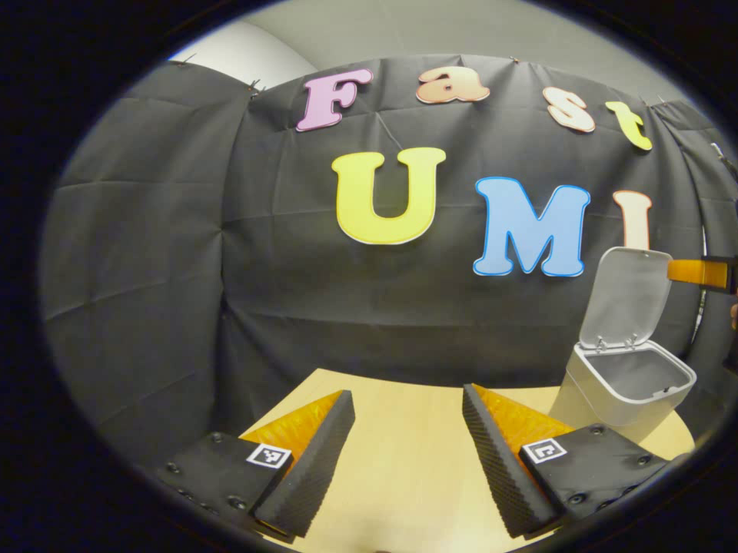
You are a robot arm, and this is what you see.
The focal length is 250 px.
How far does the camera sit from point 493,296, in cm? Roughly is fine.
68 cm
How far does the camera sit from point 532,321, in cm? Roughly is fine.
65 cm
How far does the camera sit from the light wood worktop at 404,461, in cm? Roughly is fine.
39 cm
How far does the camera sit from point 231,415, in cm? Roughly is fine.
83 cm
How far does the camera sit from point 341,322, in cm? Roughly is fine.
84 cm
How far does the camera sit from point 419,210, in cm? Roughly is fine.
71 cm
